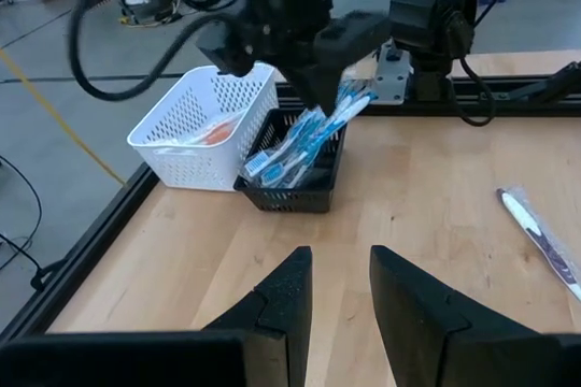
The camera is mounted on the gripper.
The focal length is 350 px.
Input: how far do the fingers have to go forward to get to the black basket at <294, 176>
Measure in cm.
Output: 28.8 cm
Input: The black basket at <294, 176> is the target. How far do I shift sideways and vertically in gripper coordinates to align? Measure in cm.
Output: Left: 2.5 cm and down: 6.0 cm
